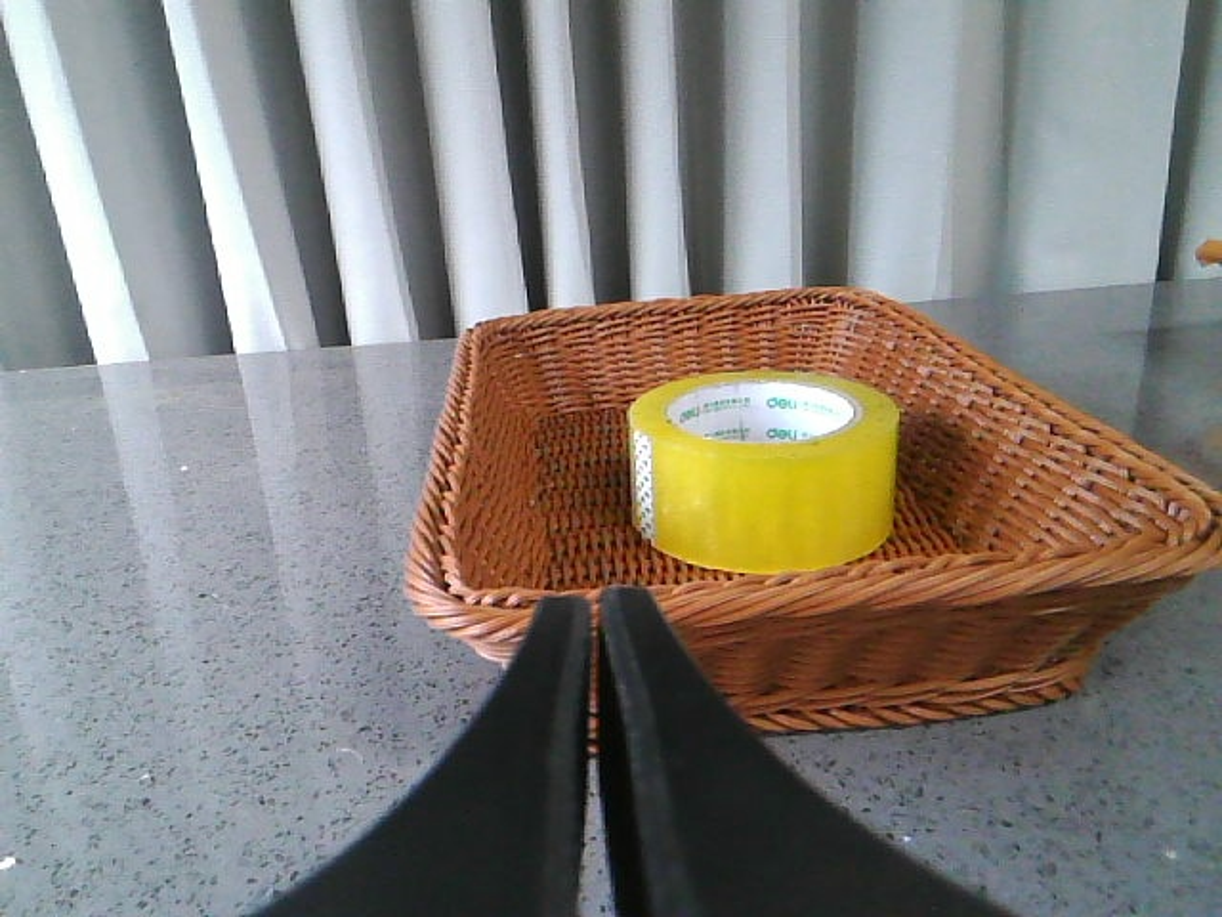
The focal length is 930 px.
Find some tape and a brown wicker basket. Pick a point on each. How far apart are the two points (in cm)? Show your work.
Tape: at (760, 469), depth ≈ 33.9 cm
Brown wicker basket: at (1041, 526), depth ≈ 33.8 cm
Gap in the image plane ≈ 10.2 cm
Depth gap = 33.9 - 33.8 = 0.1 cm
Total distance = √(gap in the image plane² + depth gap²) = √(10.2² + 0.1²) = 10.2 cm
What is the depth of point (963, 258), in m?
0.77
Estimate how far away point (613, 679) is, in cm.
9.4
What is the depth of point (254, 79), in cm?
69.0
